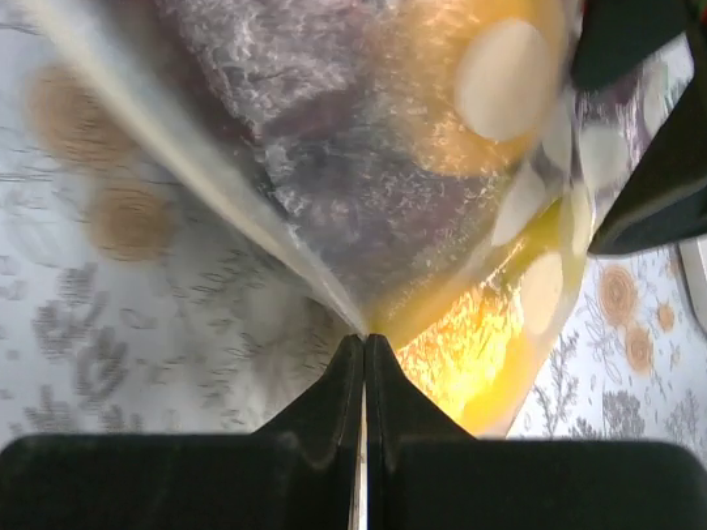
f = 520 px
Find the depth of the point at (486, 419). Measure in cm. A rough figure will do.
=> ~19 centimeters
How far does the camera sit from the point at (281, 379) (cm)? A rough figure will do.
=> ~21 centimeters
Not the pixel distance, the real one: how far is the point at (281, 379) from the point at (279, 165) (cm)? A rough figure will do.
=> ~9 centimeters
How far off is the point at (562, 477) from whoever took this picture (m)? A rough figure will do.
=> ~0.03 meters
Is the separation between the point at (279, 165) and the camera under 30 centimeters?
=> yes
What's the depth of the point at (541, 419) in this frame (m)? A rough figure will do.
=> ~0.28 meters
